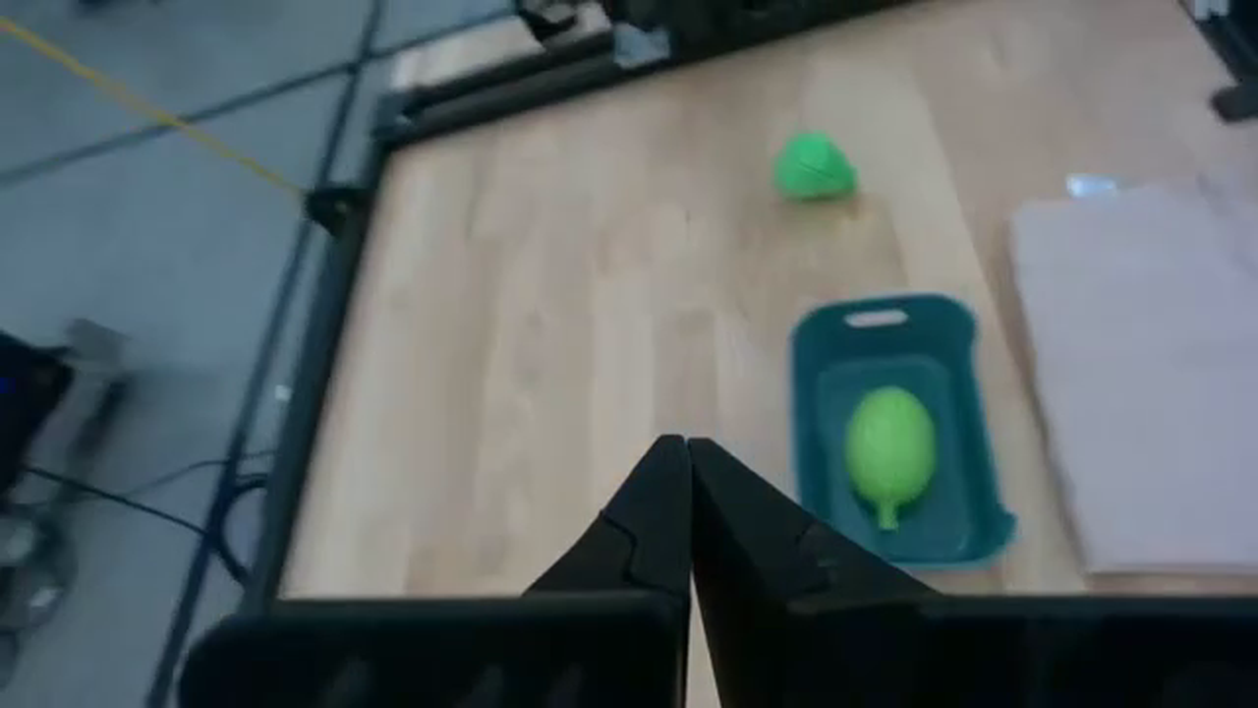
Q: Please, the length of the green fruit at pixel (893,425)?
A: It's 0.079m long.
Q: What's the minimum gripper opening that fits around the green fruit at pixel (893,425)?
A: Just about 0.046m.
Q: Give your best guess for how wide the bright green lime at pixel (814,174) is.
A: Something like 0.056m.
Q: How much is the distance from the bright green lime at pixel (814,174) to the teal tupperware at pixel (879,343)?
A: About 0.145m apart.
